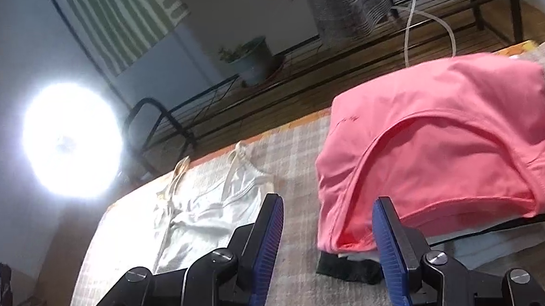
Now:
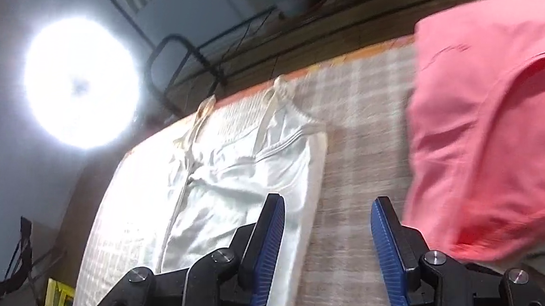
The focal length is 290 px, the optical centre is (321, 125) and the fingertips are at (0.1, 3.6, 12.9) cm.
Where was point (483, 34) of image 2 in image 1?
[369, 106]
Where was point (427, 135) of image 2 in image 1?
[325, 177]
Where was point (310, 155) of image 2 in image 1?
[262, 199]
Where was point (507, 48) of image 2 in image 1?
[385, 115]
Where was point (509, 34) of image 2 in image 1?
[389, 104]
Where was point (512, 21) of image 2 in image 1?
[393, 93]
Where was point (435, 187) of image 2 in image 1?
[331, 210]
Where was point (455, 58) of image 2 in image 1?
[347, 126]
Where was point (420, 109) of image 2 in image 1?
[322, 162]
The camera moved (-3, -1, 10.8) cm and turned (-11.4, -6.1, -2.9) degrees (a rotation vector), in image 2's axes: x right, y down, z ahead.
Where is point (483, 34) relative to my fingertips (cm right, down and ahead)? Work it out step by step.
Same point in image 1: (369, 106)
Lens distortion: too large to triangulate
Estimated depth ≈ 17.8 cm
Right of the camera ≈ 11.6 cm
Down from the camera ≈ -6.5 cm
From the fingertips = (right, down, depth) − fingertips = (11.6, -6.5, 17.8) − (0.1, 3.6, 12.9) = (11.5, -10.1, 4.9) cm
Between the fingers? no
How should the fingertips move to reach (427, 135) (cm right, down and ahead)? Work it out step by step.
Same point in image 1: (325, 177)
Lens distortion: small
With the camera's turn undone = (325, 177) rotated by (11.4, 6.1, 2.9) degrees = (355, 120)
Parallax in x = 355 − 427 = -72 px
Pixels from centre = 355 − 321 = 34 px
Depth = (focal length × move right − pixels from centre × move ahead) ÷ parallax = (290 × (-3) − 34 × 10.8) ÷ (-72) = (-870 − 367.2) ÷ (-72) = -1237.2 ÷ (-72) = 17.2 cm
Right of the camera ≈ 6.5 cm
Down from the camera ≈ 0.6 cm
From the fingertips = (right, down, depth) − fingertips = (6.5, 0.6, 17.2) − (0.1, 3.6, 12.9) = (6.4, -3.0, 4.3) cm
Between the fingers? no
